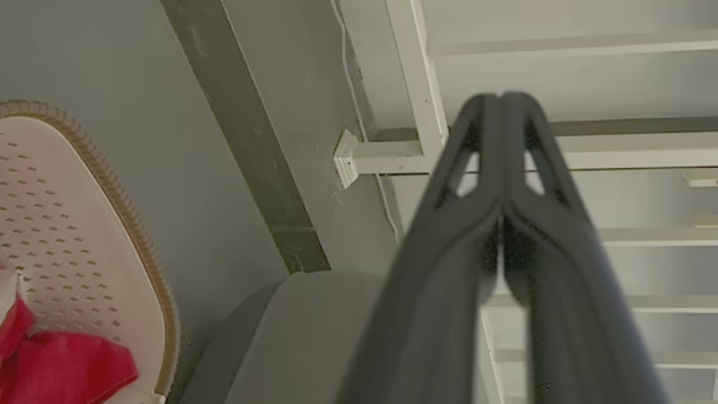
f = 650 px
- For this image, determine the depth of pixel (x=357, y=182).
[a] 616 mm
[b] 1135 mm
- b
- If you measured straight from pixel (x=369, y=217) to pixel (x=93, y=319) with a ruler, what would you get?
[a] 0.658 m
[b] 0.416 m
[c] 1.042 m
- a
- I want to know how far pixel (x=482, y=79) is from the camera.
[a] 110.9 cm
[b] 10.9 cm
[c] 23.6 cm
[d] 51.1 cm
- a
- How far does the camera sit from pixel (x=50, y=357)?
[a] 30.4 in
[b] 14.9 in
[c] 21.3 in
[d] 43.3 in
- c
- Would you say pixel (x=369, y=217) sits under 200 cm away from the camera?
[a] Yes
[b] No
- a
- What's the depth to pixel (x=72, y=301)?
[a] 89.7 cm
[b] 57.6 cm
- b
